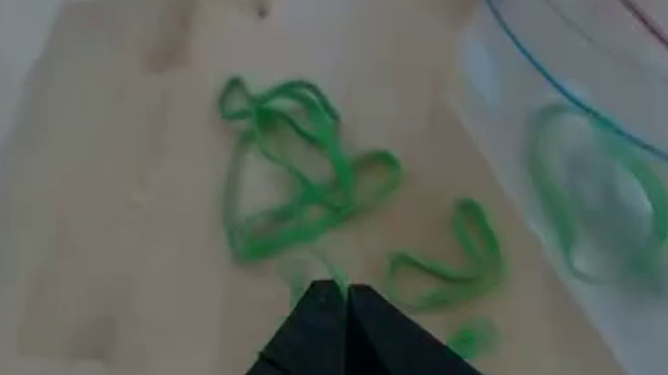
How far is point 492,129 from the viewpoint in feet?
0.910

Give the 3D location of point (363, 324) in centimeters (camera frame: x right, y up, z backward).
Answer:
(0.4, -2.0, -8.4)

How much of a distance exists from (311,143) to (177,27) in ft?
0.369

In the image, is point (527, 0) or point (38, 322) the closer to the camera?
point (38, 322)

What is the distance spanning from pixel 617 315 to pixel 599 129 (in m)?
0.089

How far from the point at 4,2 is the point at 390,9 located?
23.1 centimetres

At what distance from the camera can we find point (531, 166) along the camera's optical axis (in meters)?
0.266

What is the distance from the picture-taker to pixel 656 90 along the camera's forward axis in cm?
28.7

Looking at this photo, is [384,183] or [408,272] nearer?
[408,272]

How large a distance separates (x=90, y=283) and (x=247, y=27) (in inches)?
6.32

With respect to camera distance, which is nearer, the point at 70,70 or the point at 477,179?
the point at 477,179

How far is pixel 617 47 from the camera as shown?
0.302 metres

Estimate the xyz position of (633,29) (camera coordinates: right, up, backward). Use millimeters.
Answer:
(149, 79, -308)

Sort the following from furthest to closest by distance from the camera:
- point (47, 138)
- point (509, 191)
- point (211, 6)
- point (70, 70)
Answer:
point (211, 6)
point (70, 70)
point (47, 138)
point (509, 191)

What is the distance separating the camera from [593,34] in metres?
0.307

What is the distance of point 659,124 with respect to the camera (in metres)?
0.277

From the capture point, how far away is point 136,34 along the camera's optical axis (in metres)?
0.319

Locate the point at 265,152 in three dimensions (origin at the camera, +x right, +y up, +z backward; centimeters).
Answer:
(-3.3, 1.6, -27.3)

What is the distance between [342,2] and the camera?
0.326 m

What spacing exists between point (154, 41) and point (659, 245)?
26.2 centimetres

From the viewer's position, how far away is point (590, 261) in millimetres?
242

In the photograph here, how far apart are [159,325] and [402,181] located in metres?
0.122

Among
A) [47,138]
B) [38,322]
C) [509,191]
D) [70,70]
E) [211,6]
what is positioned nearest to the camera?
[38,322]
